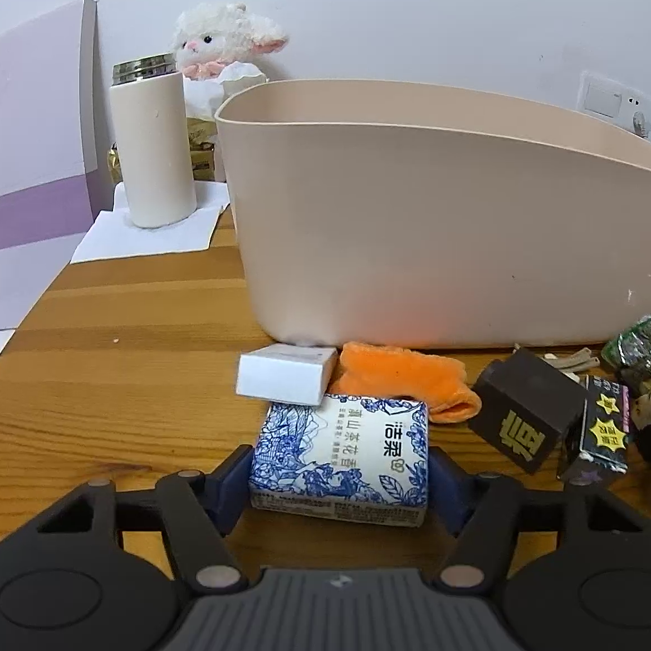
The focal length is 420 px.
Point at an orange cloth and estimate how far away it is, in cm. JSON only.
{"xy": [372, 371], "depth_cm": 17.3}
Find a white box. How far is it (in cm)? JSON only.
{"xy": [277, 373], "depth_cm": 14.8}
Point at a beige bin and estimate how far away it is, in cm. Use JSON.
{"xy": [412, 215], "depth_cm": 15.2}
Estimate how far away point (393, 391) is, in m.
0.168
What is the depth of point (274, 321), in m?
0.199
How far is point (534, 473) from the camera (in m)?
0.161
